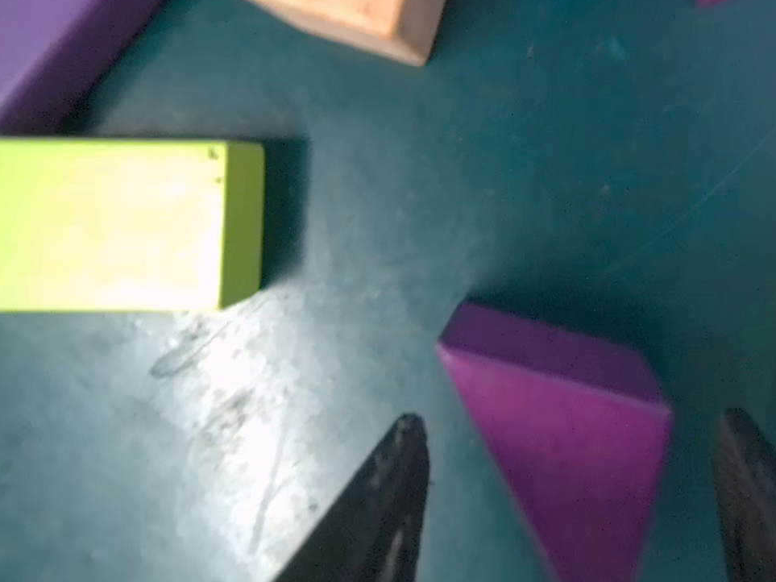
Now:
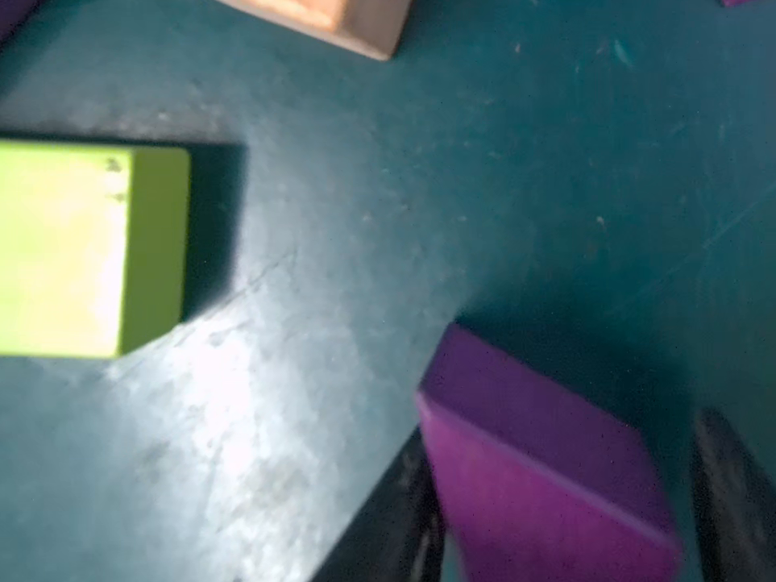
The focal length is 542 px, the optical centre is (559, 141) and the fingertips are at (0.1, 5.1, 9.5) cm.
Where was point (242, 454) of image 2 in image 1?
[312, 399]
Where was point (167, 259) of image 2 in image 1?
[249, 234]
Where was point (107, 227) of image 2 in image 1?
[208, 205]
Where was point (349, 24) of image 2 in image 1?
[401, 32]
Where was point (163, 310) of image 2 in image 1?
[248, 276]
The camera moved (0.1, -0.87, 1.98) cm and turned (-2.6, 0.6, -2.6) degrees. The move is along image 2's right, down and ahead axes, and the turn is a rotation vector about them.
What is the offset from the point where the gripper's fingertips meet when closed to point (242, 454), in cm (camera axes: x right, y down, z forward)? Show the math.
Same point in image 1: (312, 399)
Lens distortion: small
With the camera's turn undone = (312, 399) rotated by (2.6, -0.6, 2.6) degrees = (299, 359)
Parallax in y = 359 - 454 = -95 px
Pixels from centre = 359 - 141 = 218 px
Depth = (focal length * move down - pixels from centre * move ahead) / parallax = (542 * (-0.87) - 218 * 1.98) / (-95) = (-471.54 - 431.64) / (-95) = -903.18 / (-95) = 9.5 cm
Right of the camera ≈ -5.6 cm
Down from the camera ≈ 5.1 cm
From the fingertips = (right, down, depth) - fingertips = (-5.6, 5.1, 9.5) - (0.1, 5.1, 9.5) = (-5.7, 0.0, 0.0) cm
Would closing now pinch that exact spot? no
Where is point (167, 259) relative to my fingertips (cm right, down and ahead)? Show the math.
Same point in image 1: (249, 234)
Lens distortion: small
With the camera's turn undone = (249, 234) rotated by (2.6, -0.6, 2.6) degrees = (240, 195)
Parallax in x = 240 - 167 = 73 px
Pixels from centre = 240 - 559 = -319 px
Depth = (focal length * move right - pixels from centre * move ahead) / parallax = (542 * 0.1 - (-319) * 1.98) / 73 = (54.2 - (-631.62)) / 73 = 685.82 / 73 = 9.4 cm
Right of the camera = (x - centre x) * depth / focal length = (167 - 559) * 9.4 / 542 = -6.8 cm
Down from the camera = (y - centre y) * depth / focal length = (259 - 141) * 9.4 / 542 = 2.0 cm
From the fingertips = (right, down, depth) - fingertips = (-6.8, 2.0, 9.4) - (0.1, 5.1, 9.5) = (-6.9, -3.1, -0.1) cm
Would closing now pinch that exact spot? no
